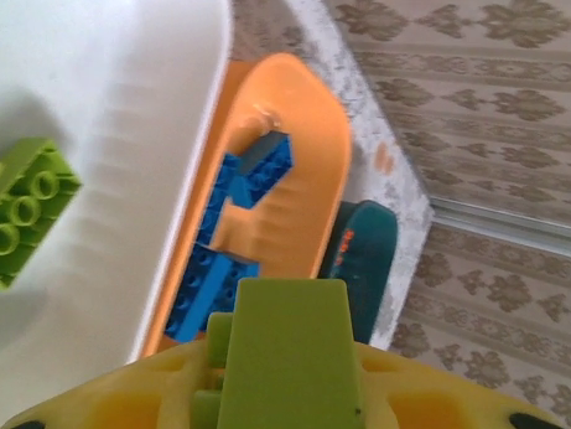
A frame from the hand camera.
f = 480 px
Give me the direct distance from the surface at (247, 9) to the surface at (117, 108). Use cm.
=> It comes to 13.8 cm.
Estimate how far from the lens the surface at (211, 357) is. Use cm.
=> It's roughly 8.5 cm from the lens.
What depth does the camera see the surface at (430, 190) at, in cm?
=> That's 91.3 cm.
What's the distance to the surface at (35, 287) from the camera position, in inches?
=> The surface at (35, 287) sits about 9.9 in away.
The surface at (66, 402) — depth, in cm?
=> It's about 6.9 cm away.
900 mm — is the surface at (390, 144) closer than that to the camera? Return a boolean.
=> true
